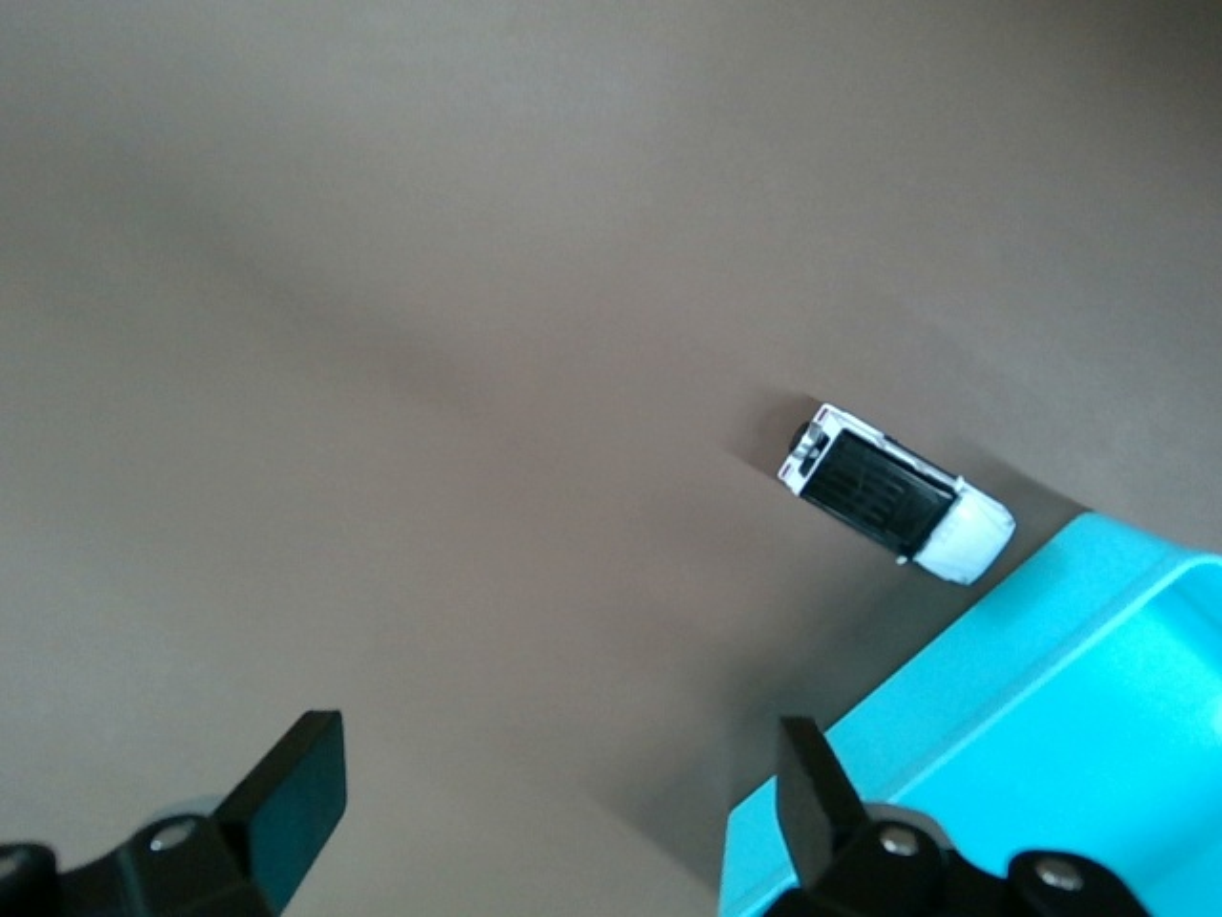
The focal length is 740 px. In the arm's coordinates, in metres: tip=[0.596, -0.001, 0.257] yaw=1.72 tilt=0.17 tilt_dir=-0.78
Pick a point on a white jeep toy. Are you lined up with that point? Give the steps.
White jeep toy: pixel (894, 493)
Where the gripper would land: (654, 469)
Gap right in the image ≈ 0.121 m
Gap up in the image ≈ -0.002 m
Image right, in the arm's axes = (cos(yaw), sin(yaw)) = (cos(1.72), sin(1.72)) = (-0.149, 0.989)
Image up, in the arm's axes = (-sin(yaw), cos(yaw)) = (-0.989, -0.149)
Move = gap right * image right + gap up * image up = 0.121 * (-0.149, 0.989) + (-0.002) * (-0.989, -0.149) = (-0.016, 0.120) m
New position = tip + move = (0.596, -0.001) + (-0.016, 0.120) = (0.580, 0.119) m
Length of the move = sqrt((-0.016)^2 + 0.120^2) = 0.121 m
Lined up (within 0.02 m)? 0.121 >= 0.02, so no
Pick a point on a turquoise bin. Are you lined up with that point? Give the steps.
Turquoise bin: pixel (1070, 690)
Where the gripper would land: (654, 469)
Gap right in the image ≈ 0.231 m
Gap up in the image ≈ -0.121 m
Image right, in the arm's axes = (cos(yaw), sin(yaw)) = (cos(1.72), sin(1.72)) = (-0.149, 0.989)
Image up, in the arm's axes = (-sin(yaw), cos(yaw)) = (-0.989, -0.149)
Move = gap right * image right + gap up * image up = 0.231 * (-0.149, 0.989) + (-0.121) * (-0.989, -0.149) = (0.085, 0.246) m
New position = tip + move = (0.596, -0.001) + (0.085, 0.246) = (0.681, 0.245) m
Length of the move = sqrt(0.085^2 + 0.246^2) = 0.260 m
Lined up (within 0.02 m)? 0.260 >= 0.02, so no
